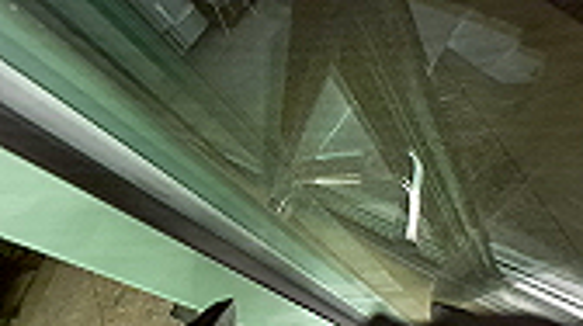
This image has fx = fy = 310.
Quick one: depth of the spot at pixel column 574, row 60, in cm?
about 12.0 cm
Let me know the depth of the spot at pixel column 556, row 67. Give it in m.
about 0.123 m
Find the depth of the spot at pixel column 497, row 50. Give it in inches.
about 4.6 in
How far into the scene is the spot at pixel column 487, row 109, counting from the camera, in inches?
about 5.6 in
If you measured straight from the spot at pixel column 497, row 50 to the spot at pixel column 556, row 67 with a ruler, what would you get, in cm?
about 2.9 cm
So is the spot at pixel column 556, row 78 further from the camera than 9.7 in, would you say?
no
